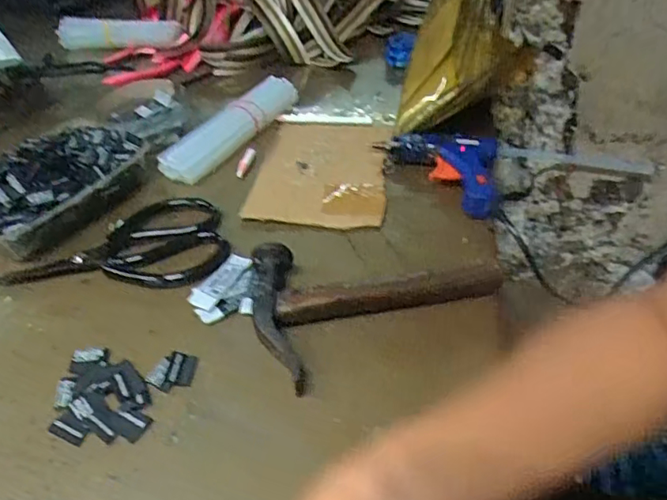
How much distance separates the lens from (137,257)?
0.470 meters

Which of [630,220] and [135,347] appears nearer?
[135,347]

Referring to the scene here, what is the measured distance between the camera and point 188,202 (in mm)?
501

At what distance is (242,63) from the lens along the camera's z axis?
0.726m

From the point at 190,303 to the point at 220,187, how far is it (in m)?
0.160

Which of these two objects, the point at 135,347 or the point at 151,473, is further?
the point at 135,347

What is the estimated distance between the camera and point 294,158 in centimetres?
55.9

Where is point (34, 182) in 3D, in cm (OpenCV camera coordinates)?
(-27.4, -6.2, 49.8)

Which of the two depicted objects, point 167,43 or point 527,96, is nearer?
point 527,96

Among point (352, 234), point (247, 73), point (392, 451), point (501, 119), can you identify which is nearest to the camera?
point (392, 451)

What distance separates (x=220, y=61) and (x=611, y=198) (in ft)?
1.674

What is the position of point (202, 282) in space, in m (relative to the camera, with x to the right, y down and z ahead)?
(-0.103, 0.026, 0.428)

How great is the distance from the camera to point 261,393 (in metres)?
0.362

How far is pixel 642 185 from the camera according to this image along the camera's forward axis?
0.535 m

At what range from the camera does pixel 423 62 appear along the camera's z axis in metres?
0.642

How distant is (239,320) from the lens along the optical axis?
40.5 cm

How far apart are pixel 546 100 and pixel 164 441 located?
440 millimetres

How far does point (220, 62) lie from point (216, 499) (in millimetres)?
584

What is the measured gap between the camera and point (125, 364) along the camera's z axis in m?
0.377

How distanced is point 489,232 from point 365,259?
0.110m

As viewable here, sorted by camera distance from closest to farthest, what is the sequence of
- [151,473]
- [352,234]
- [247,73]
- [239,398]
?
[151,473], [239,398], [352,234], [247,73]

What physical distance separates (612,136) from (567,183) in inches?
2.54

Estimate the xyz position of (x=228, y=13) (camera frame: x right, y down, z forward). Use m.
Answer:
(-0.160, -0.360, 0.832)
